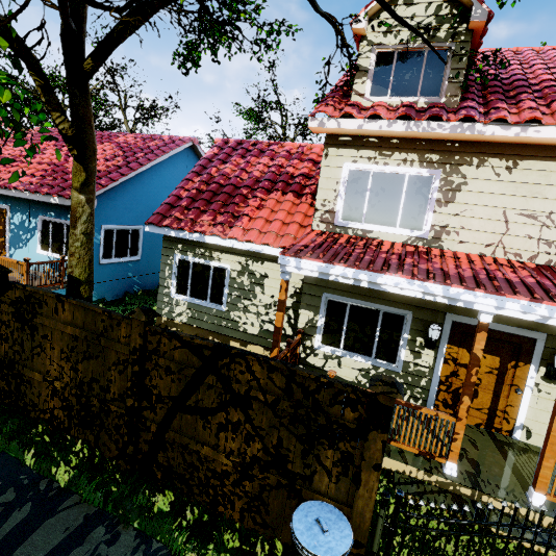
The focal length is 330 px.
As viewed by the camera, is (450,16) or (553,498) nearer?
(553,498)

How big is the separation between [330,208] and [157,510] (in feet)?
20.5

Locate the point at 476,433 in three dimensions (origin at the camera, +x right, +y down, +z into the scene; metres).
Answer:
(3.98, 3.09, 6.89)

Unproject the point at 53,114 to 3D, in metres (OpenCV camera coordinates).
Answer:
(-4.30, -3.16, 6.20)

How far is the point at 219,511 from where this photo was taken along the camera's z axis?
15.8 ft

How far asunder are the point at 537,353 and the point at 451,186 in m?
3.62

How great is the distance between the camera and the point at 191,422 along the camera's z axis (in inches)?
188

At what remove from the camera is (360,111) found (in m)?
6.78

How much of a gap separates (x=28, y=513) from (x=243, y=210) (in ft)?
24.7

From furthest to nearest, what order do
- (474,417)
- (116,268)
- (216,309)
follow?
(116,268)
(216,309)
(474,417)

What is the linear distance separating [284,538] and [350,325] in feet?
14.3

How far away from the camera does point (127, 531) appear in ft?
14.8

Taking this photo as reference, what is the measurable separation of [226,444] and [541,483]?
477 centimetres

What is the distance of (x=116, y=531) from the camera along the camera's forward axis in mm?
4473

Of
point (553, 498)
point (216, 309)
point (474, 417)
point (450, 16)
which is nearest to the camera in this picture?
point (553, 498)

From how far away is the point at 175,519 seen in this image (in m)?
4.75

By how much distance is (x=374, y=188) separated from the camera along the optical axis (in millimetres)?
7220

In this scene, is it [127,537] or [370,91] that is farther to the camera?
[370,91]

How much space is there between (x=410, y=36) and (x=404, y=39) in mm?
119

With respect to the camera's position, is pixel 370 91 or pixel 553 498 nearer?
pixel 553 498

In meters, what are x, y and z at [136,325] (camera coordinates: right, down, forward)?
(-2.02, 0.66, 4.80)

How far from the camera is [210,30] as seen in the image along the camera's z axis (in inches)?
306

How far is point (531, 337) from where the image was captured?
6.55 m
